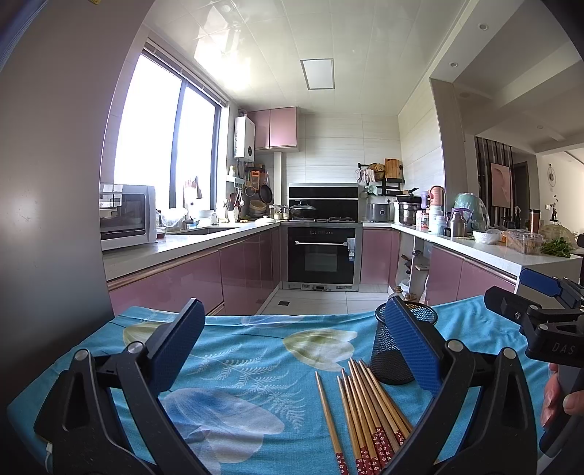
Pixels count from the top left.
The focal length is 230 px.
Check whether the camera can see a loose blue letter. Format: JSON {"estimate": false}
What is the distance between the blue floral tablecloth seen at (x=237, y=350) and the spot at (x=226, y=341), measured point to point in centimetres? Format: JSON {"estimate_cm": 3.6}
